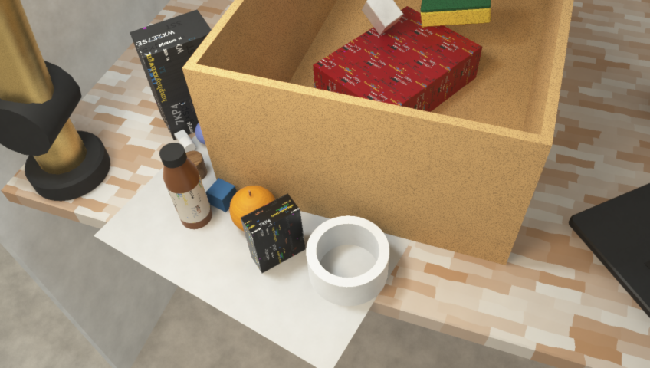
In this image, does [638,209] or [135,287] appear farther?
[135,287]

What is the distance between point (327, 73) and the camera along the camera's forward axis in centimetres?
85.5

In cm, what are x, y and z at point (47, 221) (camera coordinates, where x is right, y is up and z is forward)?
(-51.4, -6.9, 105.5)

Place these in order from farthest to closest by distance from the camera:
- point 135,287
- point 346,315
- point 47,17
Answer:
point 135,287 → point 47,17 → point 346,315

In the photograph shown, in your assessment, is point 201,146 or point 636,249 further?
point 201,146

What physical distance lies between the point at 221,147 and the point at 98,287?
69.9cm

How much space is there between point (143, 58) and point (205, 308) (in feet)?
3.194

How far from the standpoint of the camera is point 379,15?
86.1 cm

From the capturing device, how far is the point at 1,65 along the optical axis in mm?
644

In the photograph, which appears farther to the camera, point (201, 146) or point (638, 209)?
point (201, 146)

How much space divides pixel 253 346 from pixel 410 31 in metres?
0.953

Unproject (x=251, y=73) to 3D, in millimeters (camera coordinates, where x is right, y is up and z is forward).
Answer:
(-102, 153, 794)

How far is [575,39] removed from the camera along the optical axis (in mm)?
983

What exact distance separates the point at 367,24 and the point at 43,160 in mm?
588

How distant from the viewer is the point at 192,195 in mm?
717

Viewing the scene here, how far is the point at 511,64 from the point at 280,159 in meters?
0.469

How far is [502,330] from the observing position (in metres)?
0.659

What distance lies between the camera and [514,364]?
1.437 meters

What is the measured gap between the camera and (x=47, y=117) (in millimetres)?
709

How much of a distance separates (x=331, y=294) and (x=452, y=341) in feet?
3.010

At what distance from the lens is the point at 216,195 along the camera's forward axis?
0.767 meters

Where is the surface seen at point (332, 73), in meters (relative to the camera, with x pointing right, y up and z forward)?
(0.011, 0.166, 0.855)

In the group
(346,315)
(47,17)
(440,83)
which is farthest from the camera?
(47,17)
